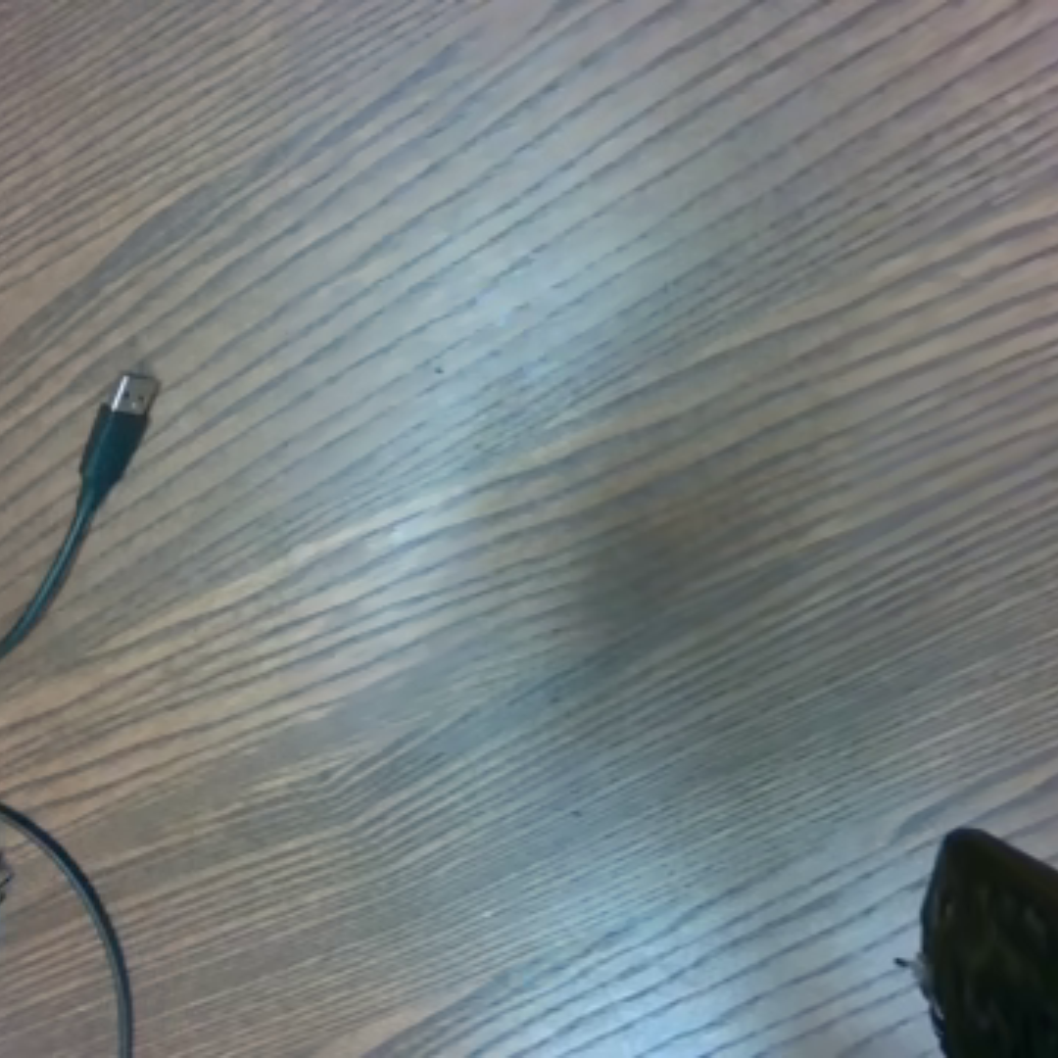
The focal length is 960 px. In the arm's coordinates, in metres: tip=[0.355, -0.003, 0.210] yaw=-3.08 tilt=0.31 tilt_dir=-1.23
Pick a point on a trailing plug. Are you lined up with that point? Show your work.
Trailing plug: pixel (119, 433)
Where the gripper would land: (532, 546)
Offset right in the image ≈ -0.139 m
Offset up in the image ≈ 0.036 m
Image right, in the arm's axes = (cos(yaw), sin(yaw)) = (cos(-3.08), sin(-3.08)) = (-0.998, -0.062)
Image up, in the arm's axes = (-sin(yaw), cos(yaw)) = (0.062, -0.998)
Move = offset right · image right + offset up · image up = -0.139 · (-0.998, -0.062) + 0.036 · (0.062, -0.998) = (0.141, -0.027) m
New position = tip + move = (0.355, -0.003) + (0.141, -0.027) = (0.496, -0.030) m
Distance to move = √(0.141² + (-0.027)²) = 0.144 m
Lined up (within 0.02 m)? 0.144 ≥ 0.02, so no
